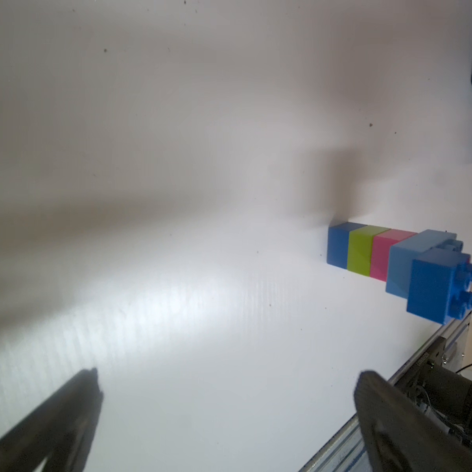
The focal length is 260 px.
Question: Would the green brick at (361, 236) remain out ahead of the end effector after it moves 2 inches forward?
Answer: Yes.

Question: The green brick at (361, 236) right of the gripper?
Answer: Yes.

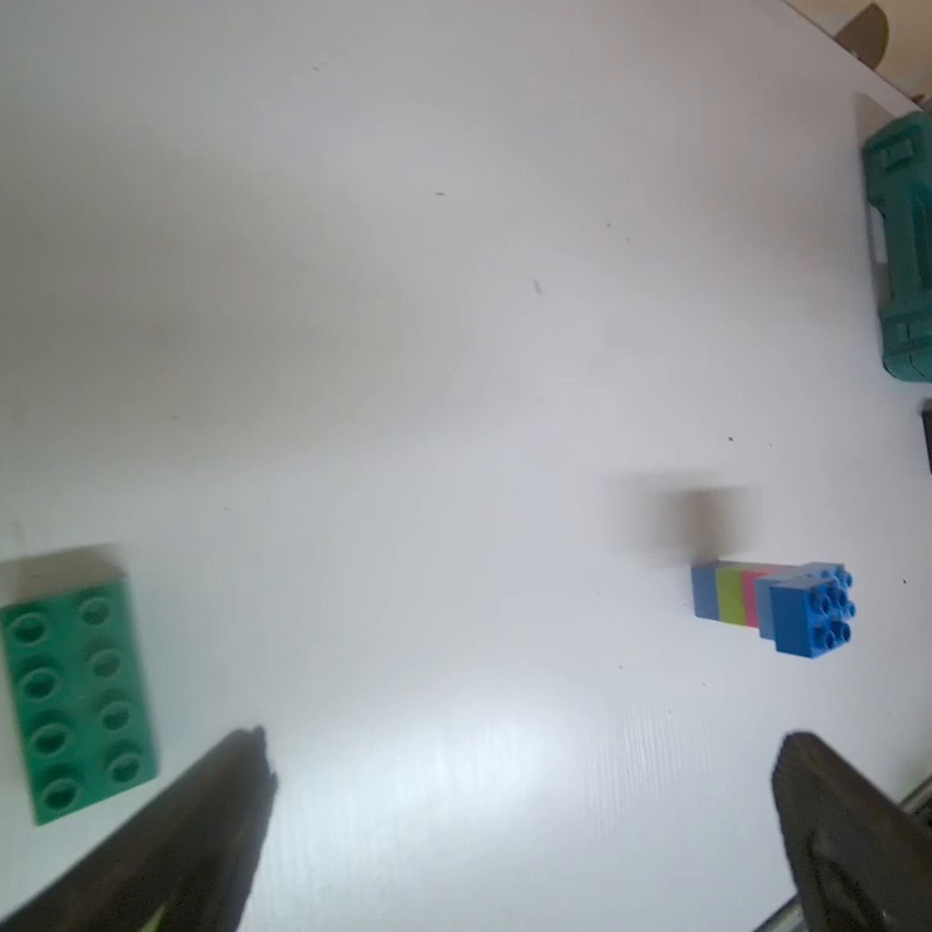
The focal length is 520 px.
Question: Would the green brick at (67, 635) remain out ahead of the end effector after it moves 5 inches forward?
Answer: No.

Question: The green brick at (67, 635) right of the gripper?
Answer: No.

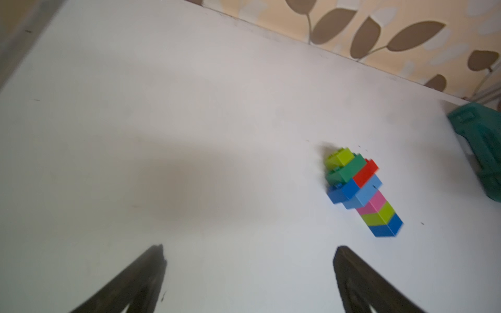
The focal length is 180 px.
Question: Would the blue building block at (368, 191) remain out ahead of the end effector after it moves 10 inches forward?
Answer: No.

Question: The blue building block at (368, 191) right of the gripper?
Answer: Yes.

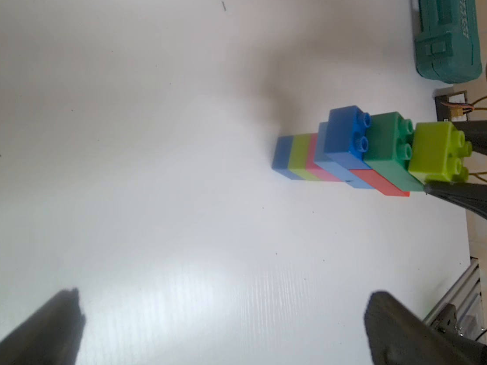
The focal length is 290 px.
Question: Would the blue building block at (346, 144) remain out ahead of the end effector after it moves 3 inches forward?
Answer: Yes.

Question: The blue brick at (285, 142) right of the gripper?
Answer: Yes.

